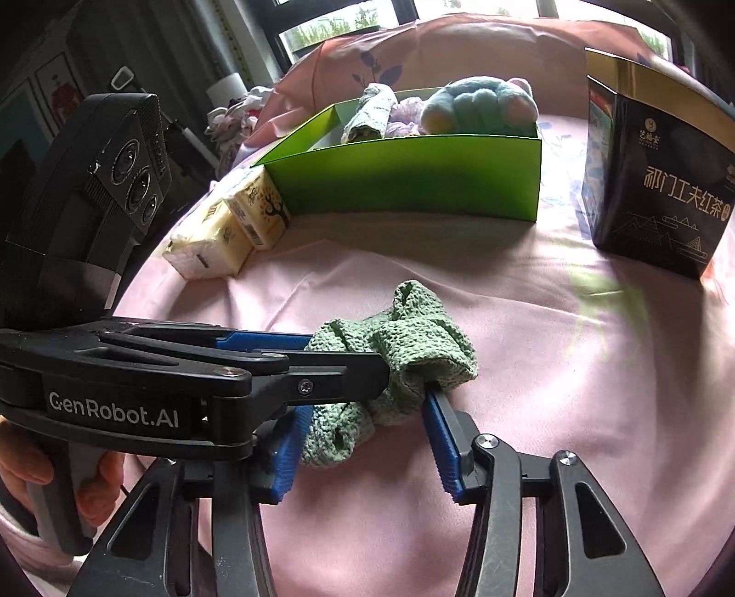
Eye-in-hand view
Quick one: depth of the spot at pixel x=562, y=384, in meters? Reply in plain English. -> The estimated depth of the spot at pixel x=562, y=384 from the camera is 0.116 m.
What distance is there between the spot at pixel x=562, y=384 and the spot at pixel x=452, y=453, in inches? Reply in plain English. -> Measured in 3D, the distance from the spot at pixel x=562, y=384 to the spot at pixel x=452, y=453 is 3.3 in.
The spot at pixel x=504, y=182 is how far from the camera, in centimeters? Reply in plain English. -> The spot at pixel x=504, y=182 sits 17.4 cm from the camera.
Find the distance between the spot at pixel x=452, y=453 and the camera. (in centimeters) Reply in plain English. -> The spot at pixel x=452, y=453 lies at roughly 7.5 cm from the camera.
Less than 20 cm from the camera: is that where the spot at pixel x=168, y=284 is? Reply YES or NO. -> NO.
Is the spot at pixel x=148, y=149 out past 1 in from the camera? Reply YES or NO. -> YES.
